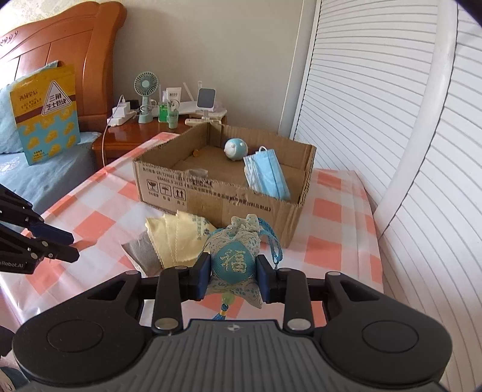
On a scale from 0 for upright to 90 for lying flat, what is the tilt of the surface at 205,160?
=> 88°
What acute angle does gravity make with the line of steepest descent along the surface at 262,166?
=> 17°
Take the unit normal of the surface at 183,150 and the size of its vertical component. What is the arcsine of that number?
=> 3°
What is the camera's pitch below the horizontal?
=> 36°
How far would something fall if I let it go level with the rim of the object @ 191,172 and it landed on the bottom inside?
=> 64 millimetres
